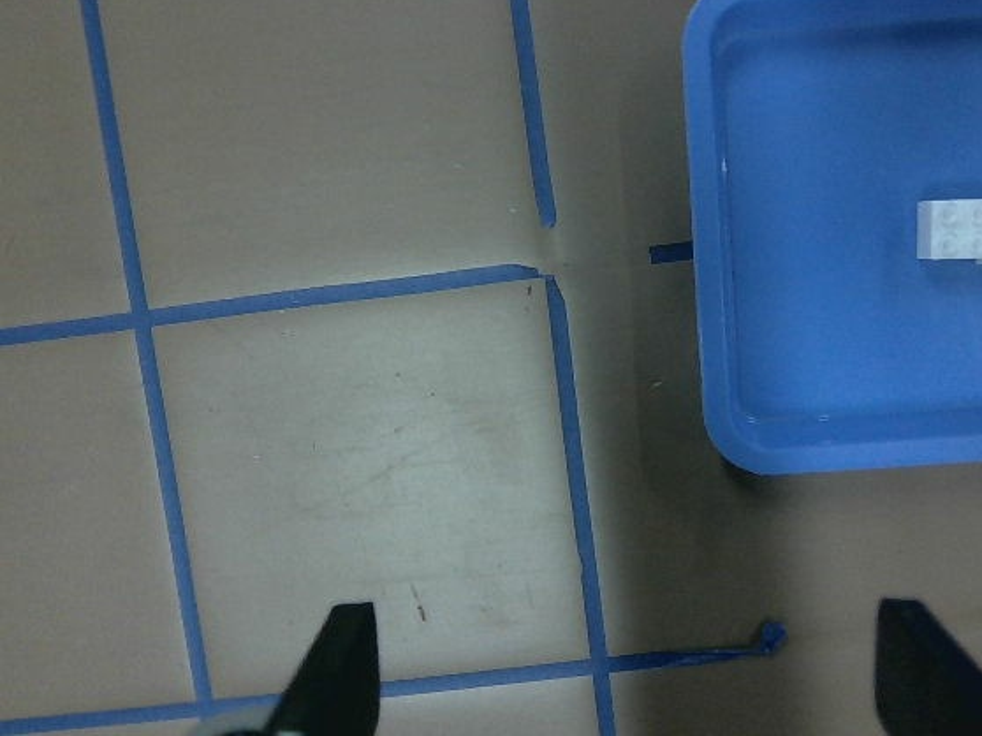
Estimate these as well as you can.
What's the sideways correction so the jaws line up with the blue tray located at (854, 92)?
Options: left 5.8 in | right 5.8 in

right 5.8 in

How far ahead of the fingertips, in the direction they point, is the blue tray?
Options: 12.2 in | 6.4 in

12.2 in

